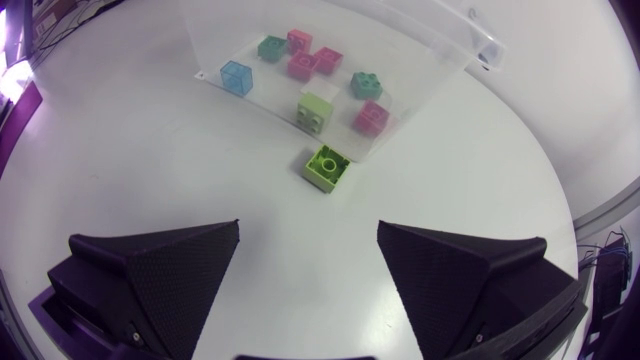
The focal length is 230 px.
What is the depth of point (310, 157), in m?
0.229
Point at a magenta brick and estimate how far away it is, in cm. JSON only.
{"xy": [303, 61], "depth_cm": 15.8}
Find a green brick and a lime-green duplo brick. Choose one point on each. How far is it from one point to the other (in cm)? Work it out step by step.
Green brick: at (365, 83), depth: about 14.6 cm
Lime-green duplo brick: at (325, 168), depth: about 21.6 cm
Difference across the image: about 6.3 cm
Depth difference = 21.6 - 14.6 = 7.0 cm
Distance = sqrt(difference across the image^2 + depth difference^2) = sqrt(6.3^2 + 7.0^2) = 9.4 cm
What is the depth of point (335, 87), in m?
0.165
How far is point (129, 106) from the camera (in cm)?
21.8
